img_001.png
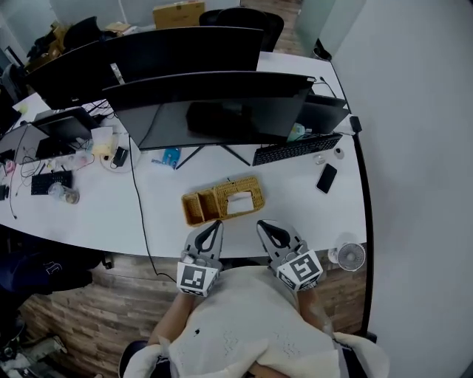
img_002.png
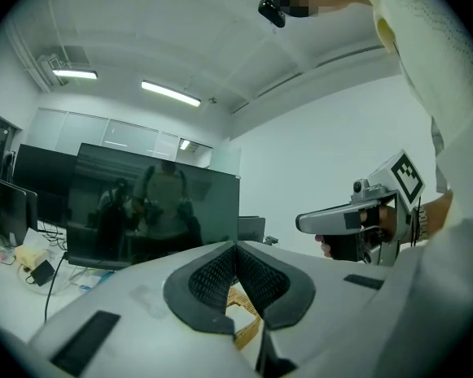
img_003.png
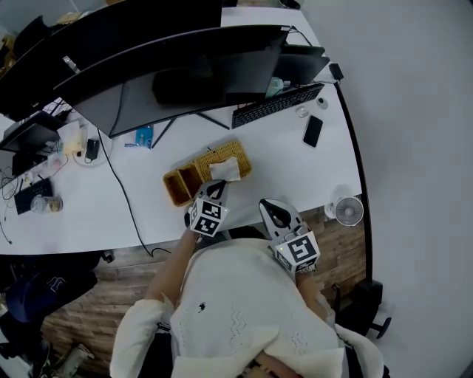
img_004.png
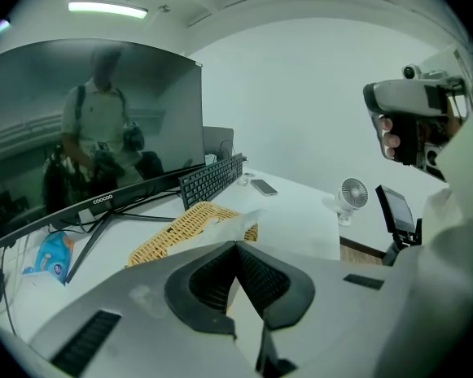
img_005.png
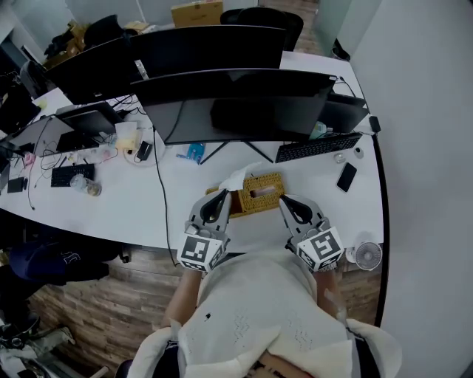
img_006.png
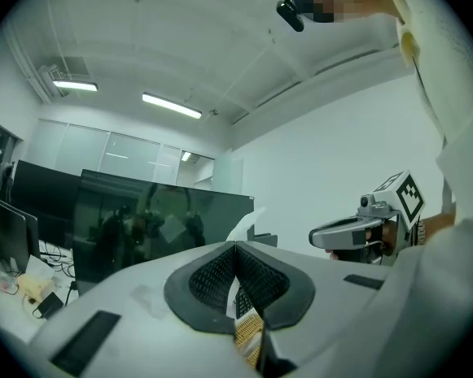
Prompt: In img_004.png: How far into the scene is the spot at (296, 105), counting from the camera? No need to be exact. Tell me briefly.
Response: Around 0.6 metres.

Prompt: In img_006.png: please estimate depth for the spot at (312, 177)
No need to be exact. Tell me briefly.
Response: Looks like 1.4 metres.

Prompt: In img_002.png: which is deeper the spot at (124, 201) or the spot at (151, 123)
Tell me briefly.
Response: The spot at (151, 123), by depth.

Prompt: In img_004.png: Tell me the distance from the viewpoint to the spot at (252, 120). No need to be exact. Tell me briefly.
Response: 0.7 metres from the camera.

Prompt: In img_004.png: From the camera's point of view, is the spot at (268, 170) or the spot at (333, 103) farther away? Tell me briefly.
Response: Looks like the spot at (268, 170).

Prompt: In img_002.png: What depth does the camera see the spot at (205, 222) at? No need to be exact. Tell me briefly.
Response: It's about 0.4 metres away.

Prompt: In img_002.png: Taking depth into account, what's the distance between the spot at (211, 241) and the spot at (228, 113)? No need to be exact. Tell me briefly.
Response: Roughly 3.7 metres.

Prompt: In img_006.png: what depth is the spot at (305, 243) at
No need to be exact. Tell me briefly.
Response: 1.3 metres or so.

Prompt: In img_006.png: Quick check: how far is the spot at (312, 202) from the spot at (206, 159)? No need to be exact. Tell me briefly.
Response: Approximately 2.7 metres.

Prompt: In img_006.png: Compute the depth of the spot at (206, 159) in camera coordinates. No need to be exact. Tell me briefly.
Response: The spot at (206, 159) sits about 3.1 metres away.

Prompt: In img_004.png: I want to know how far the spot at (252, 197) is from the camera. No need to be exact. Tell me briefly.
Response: It's roughly 0.5 metres from the lens.

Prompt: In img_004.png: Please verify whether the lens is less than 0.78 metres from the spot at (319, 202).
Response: Yep

